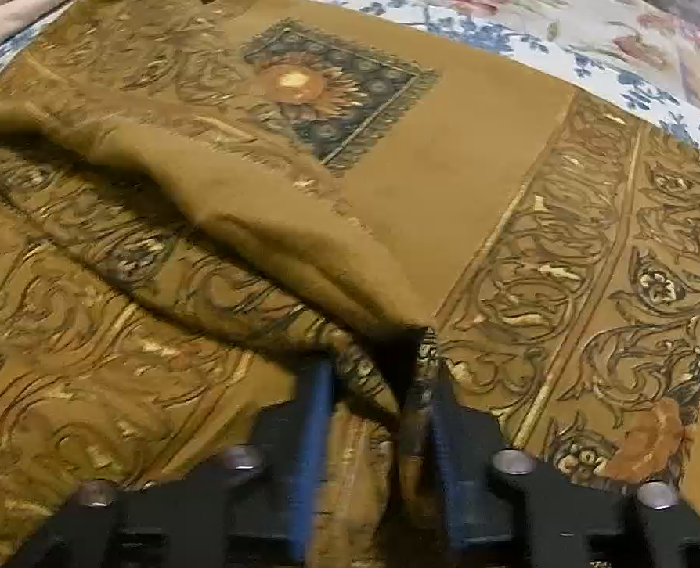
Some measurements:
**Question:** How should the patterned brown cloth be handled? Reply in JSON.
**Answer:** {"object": "patterned brown cloth", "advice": "Pinch a raised fold gently and lift slowly to avoid snagging or stretching it."}

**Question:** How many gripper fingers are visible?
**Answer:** Two gripper fingers are visible.

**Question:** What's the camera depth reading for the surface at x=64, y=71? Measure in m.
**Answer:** 0.188

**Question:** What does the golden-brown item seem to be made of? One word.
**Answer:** Fabric

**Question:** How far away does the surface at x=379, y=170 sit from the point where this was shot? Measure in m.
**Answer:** 0.187

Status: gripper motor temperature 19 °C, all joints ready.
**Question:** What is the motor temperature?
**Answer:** 19 °C

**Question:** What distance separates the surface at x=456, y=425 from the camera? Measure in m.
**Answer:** 0.090

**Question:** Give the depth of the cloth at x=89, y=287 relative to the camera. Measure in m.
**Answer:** 0.129

